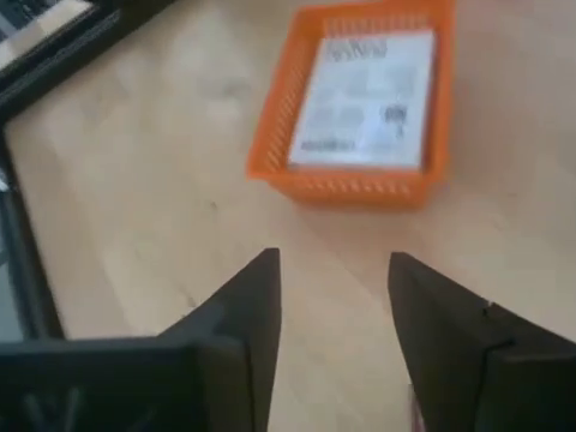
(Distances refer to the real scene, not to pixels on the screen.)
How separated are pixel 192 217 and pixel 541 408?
0.280 m

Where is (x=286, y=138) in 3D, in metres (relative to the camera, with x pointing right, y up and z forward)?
(-0.001, 0.052, 0.264)

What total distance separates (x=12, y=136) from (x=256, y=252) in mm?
351

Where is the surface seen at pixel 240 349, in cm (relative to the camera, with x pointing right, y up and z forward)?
(-0.7, -1.9, 5.7)

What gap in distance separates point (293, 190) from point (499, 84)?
17.4 centimetres

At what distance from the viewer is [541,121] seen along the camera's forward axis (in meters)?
0.254

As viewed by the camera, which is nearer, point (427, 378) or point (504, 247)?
point (427, 378)

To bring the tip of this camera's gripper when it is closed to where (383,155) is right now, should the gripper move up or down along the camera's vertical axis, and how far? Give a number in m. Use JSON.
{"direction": "up", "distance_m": 0.055}

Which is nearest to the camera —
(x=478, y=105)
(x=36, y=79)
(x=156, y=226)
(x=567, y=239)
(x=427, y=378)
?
(x=427, y=378)

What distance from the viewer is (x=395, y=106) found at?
25.3 cm

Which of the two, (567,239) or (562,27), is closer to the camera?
(567,239)

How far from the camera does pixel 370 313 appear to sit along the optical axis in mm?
229

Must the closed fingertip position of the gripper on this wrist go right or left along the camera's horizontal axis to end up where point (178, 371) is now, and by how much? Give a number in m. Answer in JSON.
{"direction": "left", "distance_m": 0.025}

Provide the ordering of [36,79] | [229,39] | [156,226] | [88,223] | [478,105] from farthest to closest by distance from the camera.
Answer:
1. [36,79]
2. [229,39]
3. [88,223]
4. [156,226]
5. [478,105]

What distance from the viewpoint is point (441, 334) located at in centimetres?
7.3

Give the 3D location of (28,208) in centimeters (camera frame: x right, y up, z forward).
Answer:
(-24.5, 0.7, 37.5)

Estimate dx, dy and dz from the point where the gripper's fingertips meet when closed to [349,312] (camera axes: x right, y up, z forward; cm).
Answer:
(2.2, -4.0, 12.5)

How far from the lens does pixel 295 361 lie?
229 millimetres

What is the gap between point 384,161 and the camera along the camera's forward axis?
23.6cm

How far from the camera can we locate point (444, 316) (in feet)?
0.235

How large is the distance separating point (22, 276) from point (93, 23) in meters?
0.311

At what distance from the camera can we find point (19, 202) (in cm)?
38.5

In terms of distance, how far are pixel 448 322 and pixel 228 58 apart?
37.8cm

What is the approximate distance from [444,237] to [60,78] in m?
0.458

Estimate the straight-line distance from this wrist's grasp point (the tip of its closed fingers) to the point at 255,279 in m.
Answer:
0.033

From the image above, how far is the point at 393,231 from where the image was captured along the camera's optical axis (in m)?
0.249

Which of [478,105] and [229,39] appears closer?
[478,105]
